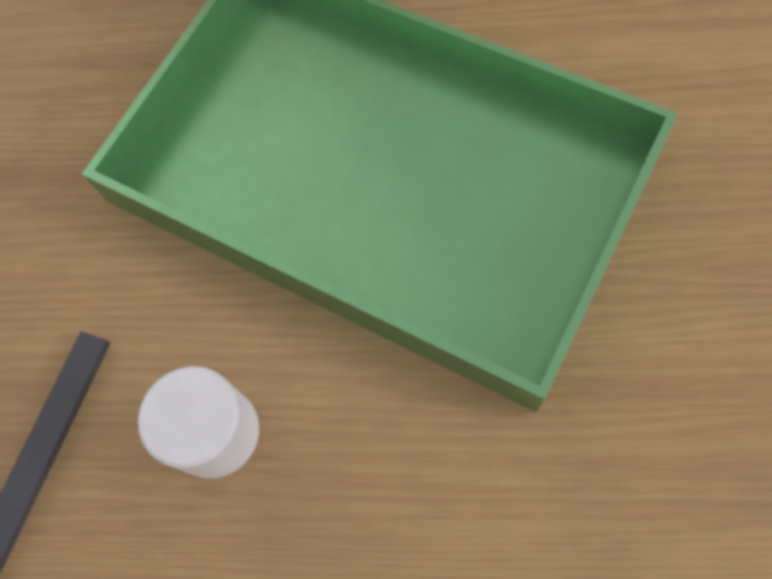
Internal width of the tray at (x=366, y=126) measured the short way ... 0.129 m
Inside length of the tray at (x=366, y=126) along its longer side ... 0.209 m
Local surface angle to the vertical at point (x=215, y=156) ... 90°
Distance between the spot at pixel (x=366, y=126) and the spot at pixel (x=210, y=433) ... 0.160 m
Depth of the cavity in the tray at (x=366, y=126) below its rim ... 0.022 m
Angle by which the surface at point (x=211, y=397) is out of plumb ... 90°
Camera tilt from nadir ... 21°
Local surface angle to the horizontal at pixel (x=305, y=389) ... 0°
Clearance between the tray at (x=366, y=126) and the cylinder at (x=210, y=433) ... 0.049 m
